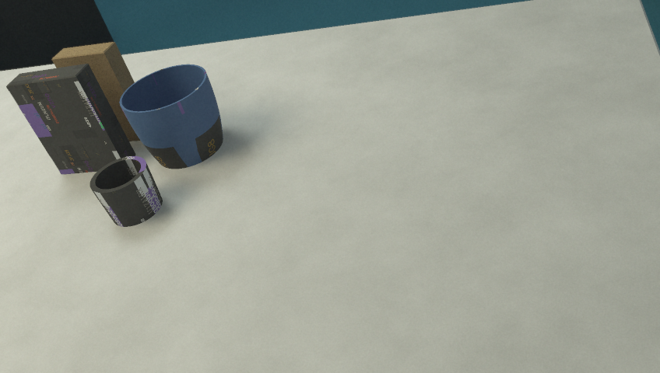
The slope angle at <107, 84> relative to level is 90°.
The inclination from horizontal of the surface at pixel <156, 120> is 89°.
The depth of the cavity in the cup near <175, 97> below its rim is 5.1 cm.
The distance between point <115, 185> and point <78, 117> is 6.6 cm.
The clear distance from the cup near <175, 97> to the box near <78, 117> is 1.5 cm.
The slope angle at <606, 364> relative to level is 0°.
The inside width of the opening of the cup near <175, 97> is 6.5 cm.
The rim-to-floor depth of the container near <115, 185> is 2.8 cm.
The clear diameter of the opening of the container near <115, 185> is 3.3 cm.
